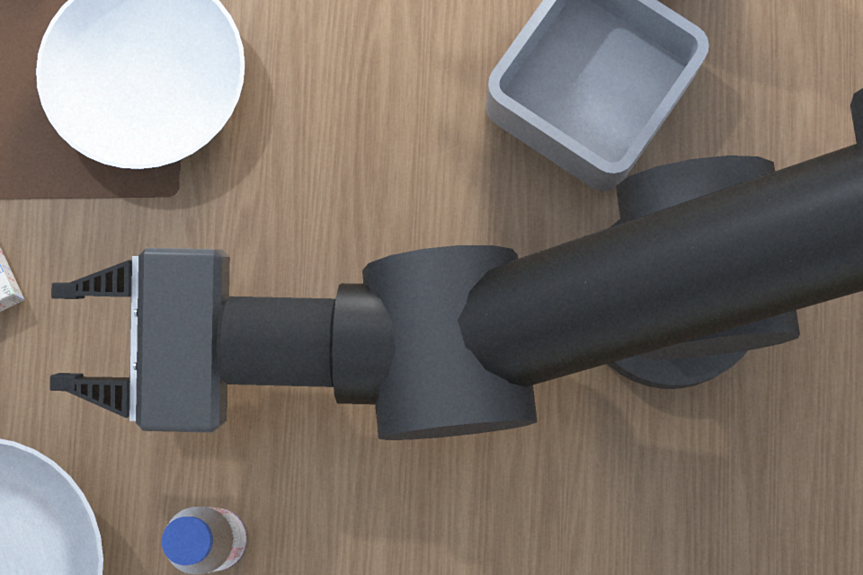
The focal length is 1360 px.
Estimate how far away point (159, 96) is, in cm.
102.5
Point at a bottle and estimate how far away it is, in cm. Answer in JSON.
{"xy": [205, 540], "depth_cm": 84.5}
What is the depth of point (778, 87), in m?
1.031
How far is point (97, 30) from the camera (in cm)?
102.7
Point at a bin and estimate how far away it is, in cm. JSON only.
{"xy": [594, 82], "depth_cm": 102.9}
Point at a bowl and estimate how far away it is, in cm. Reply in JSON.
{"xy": [139, 77], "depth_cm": 102.8}
